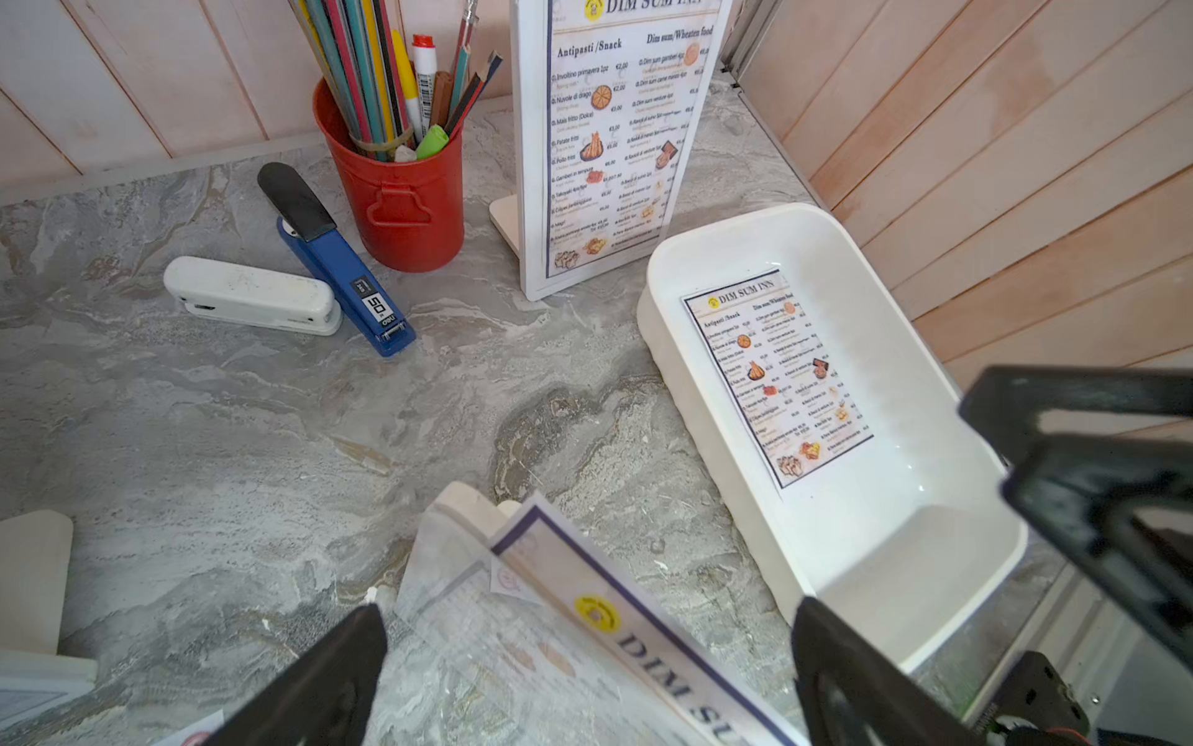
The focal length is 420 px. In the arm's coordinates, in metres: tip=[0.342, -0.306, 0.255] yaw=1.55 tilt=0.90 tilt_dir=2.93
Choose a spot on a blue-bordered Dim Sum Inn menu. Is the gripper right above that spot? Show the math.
Blue-bordered Dim Sum Inn menu: pixel (619, 631)
Going straight down, the gripper lands at: (569, 611)
Error right in the image ≈ 0.013 m
Error up in the image ≈ -0.005 m
Image right, in the arm's axes = (cos(yaw), sin(yaw)) = (cos(1.55), sin(1.55)) = (0.021, 1.000)
Image up, in the arm's axes = (-sin(yaw), cos(yaw)) = (-1.000, 0.021)
Move = error right × image right + error up × image up = 0.013 × (0.021, 1.000) + (-0.005) × (-1.000, 0.021) = (0.005, 0.013) m
Goal = tip + move = (0.342, -0.306) + (0.005, 0.013) = (0.347, -0.293) m
Distance to move = √(0.005² + 0.013²) = 0.014 m
Lined up (within 0.02 m)? 0.014 < 0.02, so yes
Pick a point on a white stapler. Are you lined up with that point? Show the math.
White stapler: pixel (252, 294)
Going straight down, the gripper lands at: (569, 611)
Error right in the image ≈ -0.194 m
Error up in the image ≈ 0.177 m
Image right, in the arm's axes = (cos(yaw), sin(yaw)) = (cos(1.55), sin(1.55)) = (0.021, 1.000)
Image up, in the arm's axes = (-sin(yaw), cos(yaw)) = (-1.000, 0.021)
Move = error right × image right + error up × image up = -0.194 × (0.021, 1.000) + 0.177 × (-1.000, 0.021) = (-0.181, -0.190) m
Goal = tip + move = (0.342, -0.306) + (-0.181, -0.190) = (0.161, -0.496) m
Distance to move = √((-0.181)² + (-0.190)²) = 0.262 m
Lined up (within 0.02 m)? 0.262 ≥ 0.02, so no
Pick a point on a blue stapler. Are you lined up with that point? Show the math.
Blue stapler: pixel (343, 263)
Going straight down, the gripper lands at: (569, 611)
Error right in the image ≈ -0.139 m
Error up in the image ≈ 0.205 m
Image right, in the arm's axes = (cos(yaw), sin(yaw)) = (cos(1.55), sin(1.55)) = (0.021, 1.000)
Image up, in the arm's axes = (-sin(yaw), cos(yaw)) = (-1.000, 0.021)
Move = error right × image right + error up × image up = -0.139 × (0.021, 1.000) + 0.205 × (-1.000, 0.021) = (-0.208, -0.135) m
Goal = tip + move = (0.342, -0.306) + (-0.208, -0.135) = (0.134, -0.441) m
Distance to move = √((-0.208)² + (-0.135)²) = 0.248 m
Lined up (within 0.02 m)? 0.248 ≥ 0.02, so no
